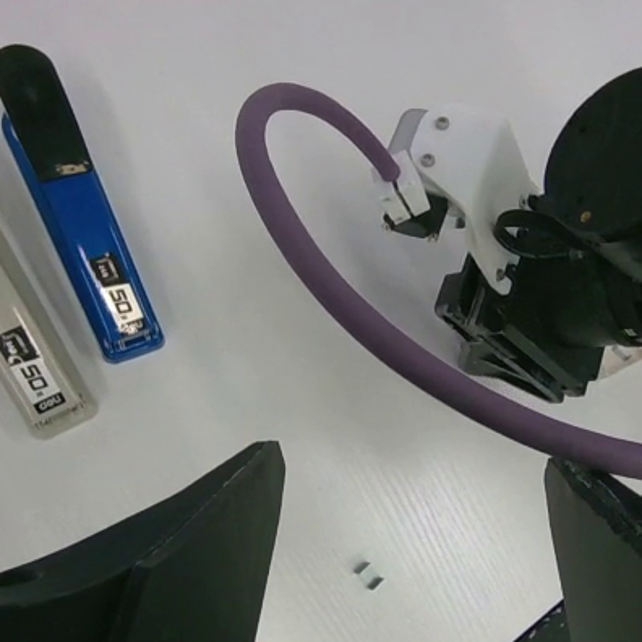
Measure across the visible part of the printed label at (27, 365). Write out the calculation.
Actual size ≈ 4.0 cm
Edge pixels: (7, 330), (52, 409)
Size in pixels = sqrt((52 - 7)^2 + (409 - 330)^2) = 91 px
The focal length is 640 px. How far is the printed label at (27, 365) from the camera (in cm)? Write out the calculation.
Depth = focal length * actual size / size in pixels = 640 * 4.0 / 91 = 28.1 cm
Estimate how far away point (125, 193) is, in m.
0.35
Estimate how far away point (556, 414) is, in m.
0.43
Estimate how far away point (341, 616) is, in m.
0.35
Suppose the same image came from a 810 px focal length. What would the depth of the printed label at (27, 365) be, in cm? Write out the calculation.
Depth = focal length * actual size / size in pixels = 810 * 4.0 / 91 = 35.6 cm
